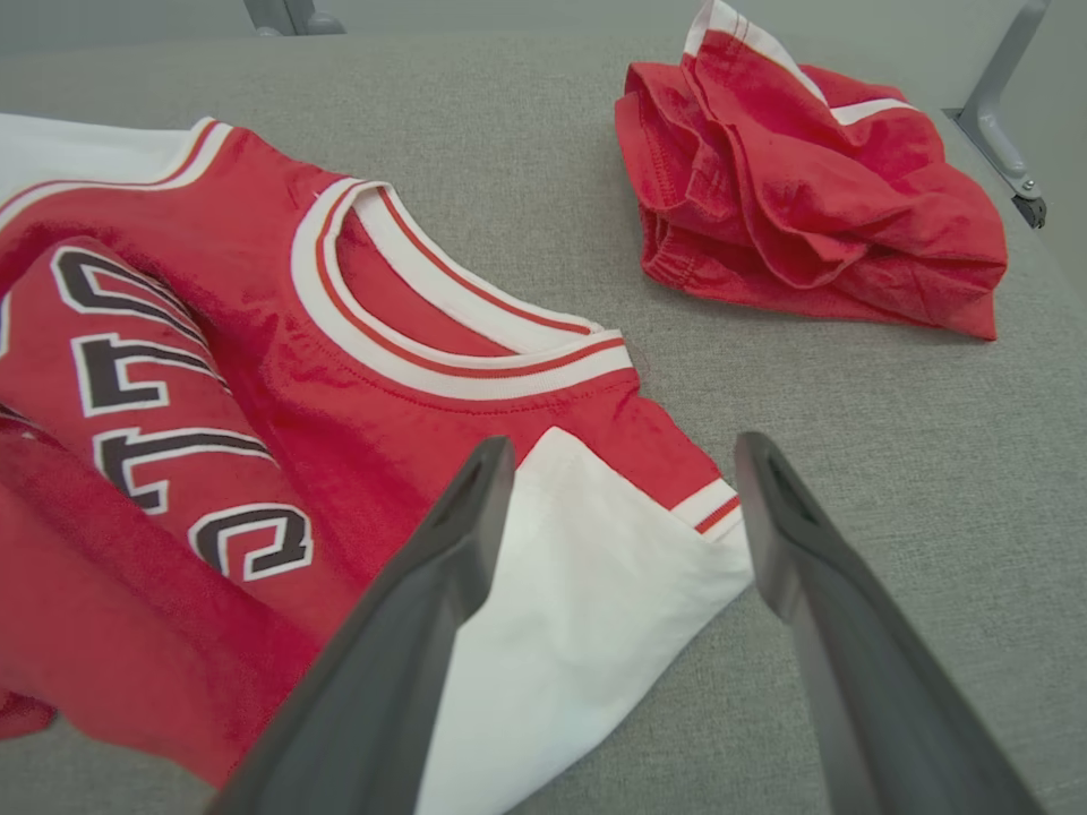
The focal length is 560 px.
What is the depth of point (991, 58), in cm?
76.4
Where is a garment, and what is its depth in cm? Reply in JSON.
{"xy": [814, 219], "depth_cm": 19.9}
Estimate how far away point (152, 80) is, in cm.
30.5
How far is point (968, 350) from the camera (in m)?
0.238
